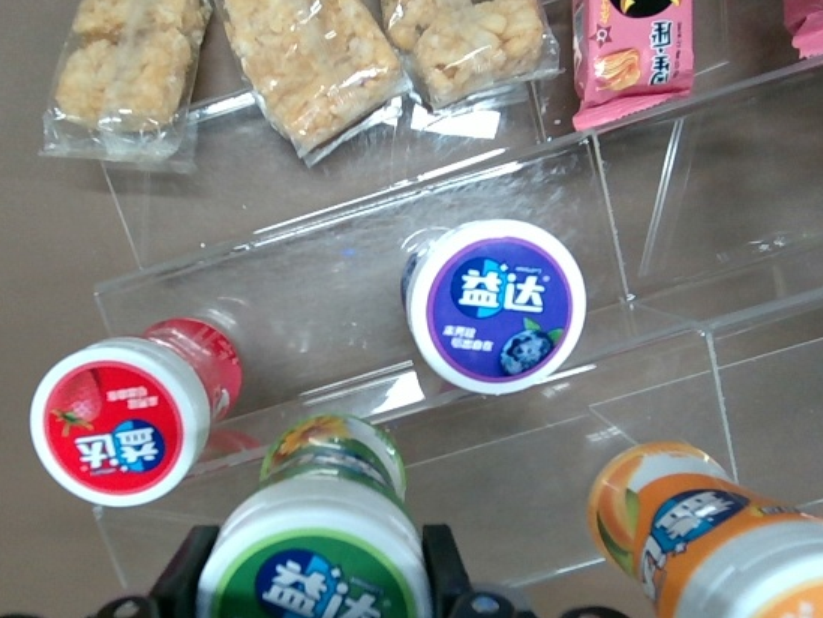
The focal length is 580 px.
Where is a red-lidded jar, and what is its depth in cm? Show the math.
Position in the image: (117, 420)
Edges: (106, 340), (177, 484)
Size in the image = √((177 - 106)² + (484 - 340)²) = 161 px
Physical size ≈ 5.2 cm
Depth = focal length × physical size / size in the image = 580 × 5.2 / 161 = 18.7 cm
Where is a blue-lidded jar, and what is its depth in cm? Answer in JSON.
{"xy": [493, 306], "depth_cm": 17.7}
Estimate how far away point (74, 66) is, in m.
0.29
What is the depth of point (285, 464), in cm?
16.5
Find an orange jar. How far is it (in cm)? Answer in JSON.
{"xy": [714, 567], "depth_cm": 13.7}
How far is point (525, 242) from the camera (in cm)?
17.5
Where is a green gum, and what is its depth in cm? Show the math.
Position in the image: (315, 596)
Edges: (206, 561), (424, 561)
Size in the image = 424 - 206 = 218 px
Physical size ≈ 4.8 cm
Depth = focal length × physical size / size in the image = 580 × 4.8 / 218 = 12.8 cm
